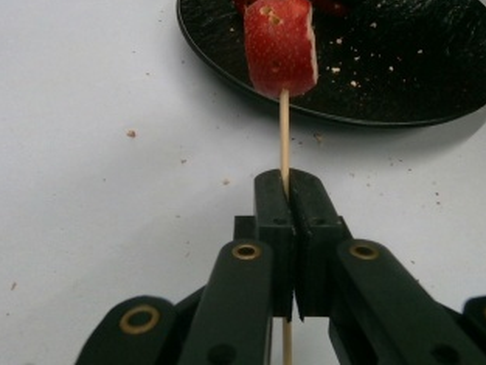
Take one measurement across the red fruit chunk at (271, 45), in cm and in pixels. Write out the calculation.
Physical span ≈ 2.0 cm
Opposite edges: (245, 48), (313, 42)
Apparent span = √((313 − 245)² + (48 − 42)²) = 68 px
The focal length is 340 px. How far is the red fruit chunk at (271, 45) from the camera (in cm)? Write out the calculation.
Depth = focal length × physical span / apparent span = 340 × 2.0 / 68 = 10.0 cm
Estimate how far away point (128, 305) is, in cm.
6.0
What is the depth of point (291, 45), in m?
0.095
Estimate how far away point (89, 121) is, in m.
0.176
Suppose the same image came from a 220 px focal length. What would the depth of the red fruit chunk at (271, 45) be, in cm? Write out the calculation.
Depth = focal length × physical span / apparent span = 220 × 2.0 / 68 = 6.5 cm
